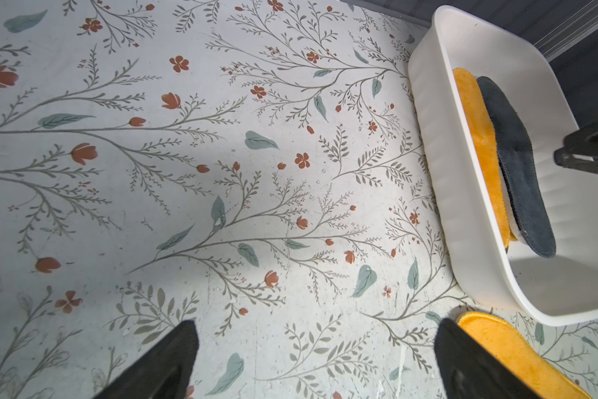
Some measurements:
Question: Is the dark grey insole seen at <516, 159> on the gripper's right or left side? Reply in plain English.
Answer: The answer is right.

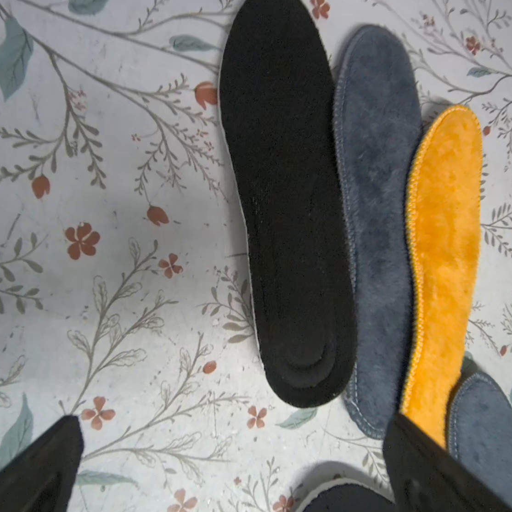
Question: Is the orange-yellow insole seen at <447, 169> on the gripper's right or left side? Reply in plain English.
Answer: The answer is right.

